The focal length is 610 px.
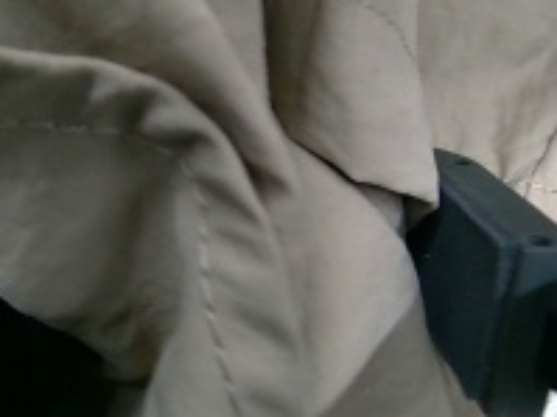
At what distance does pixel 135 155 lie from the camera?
0.219 feet

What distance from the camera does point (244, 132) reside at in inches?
2.69

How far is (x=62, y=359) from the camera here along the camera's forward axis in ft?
0.249

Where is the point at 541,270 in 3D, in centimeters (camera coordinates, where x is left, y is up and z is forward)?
(-3.2, -0.7, 7.8)

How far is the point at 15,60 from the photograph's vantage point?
0.202 feet

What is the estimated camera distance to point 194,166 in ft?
0.220

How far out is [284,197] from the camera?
7.1 cm

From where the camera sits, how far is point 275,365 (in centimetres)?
6.7

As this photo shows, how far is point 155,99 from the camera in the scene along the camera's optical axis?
6.4 centimetres

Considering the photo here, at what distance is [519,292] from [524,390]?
0.049 ft

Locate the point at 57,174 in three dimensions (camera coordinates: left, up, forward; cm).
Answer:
(2.5, 0.4, 6.7)

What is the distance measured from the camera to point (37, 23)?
0.204 ft

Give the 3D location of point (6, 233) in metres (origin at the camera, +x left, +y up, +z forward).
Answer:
(0.031, -0.003, 0.067)
